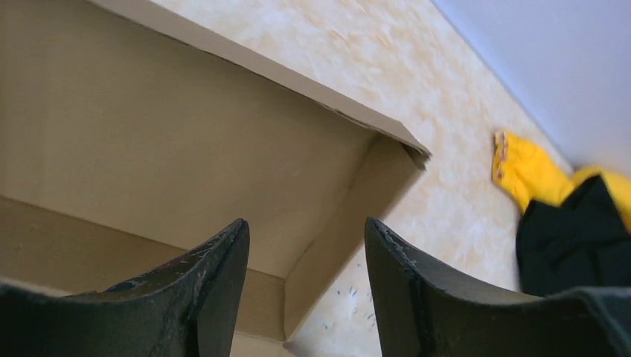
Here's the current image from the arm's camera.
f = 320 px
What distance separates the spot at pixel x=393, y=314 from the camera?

10.0 centimeters

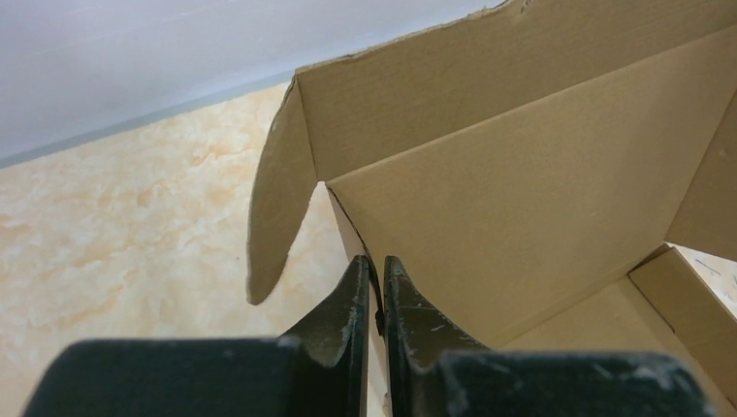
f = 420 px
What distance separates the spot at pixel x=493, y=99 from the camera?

16.7 centimeters

